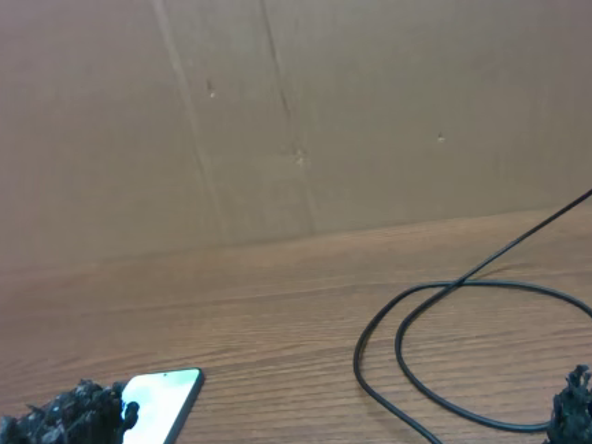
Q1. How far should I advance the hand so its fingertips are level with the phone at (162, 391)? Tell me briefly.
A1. About 233 millimeters, forward only.

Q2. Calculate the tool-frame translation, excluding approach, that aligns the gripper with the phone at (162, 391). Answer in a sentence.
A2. It's 161 millimeters left and 213 millimeters down in the gripper's frame.

